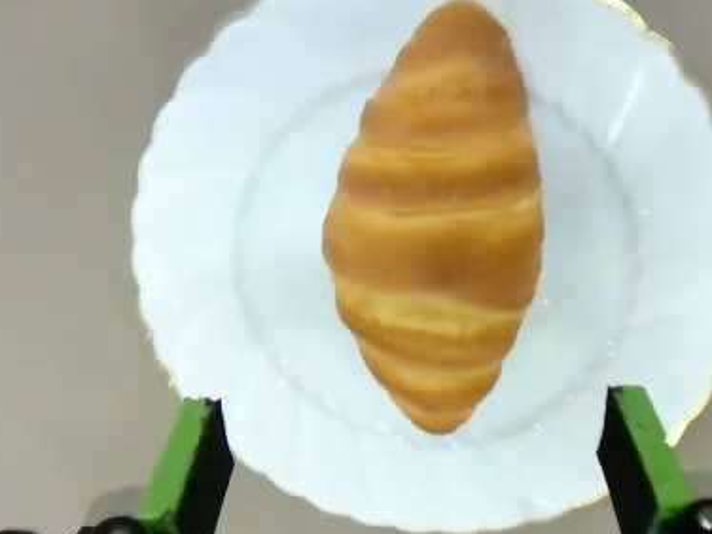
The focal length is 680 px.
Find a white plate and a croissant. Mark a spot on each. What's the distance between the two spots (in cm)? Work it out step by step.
White plate: pixel (639, 298), depth ≈ 22.8 cm
Croissant: pixel (432, 231), depth ≈ 19.3 cm
Gap across the image ≈ 8.0 cm
Depth gap = 22.8 - 19.3 = 3.5 cm
Straight-line distance = √(gap across the image² + depth gap²) = √(8.0² + 3.5²) = 8.7 cm
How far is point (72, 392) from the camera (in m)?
0.293
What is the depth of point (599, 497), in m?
0.247
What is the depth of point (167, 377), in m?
0.280
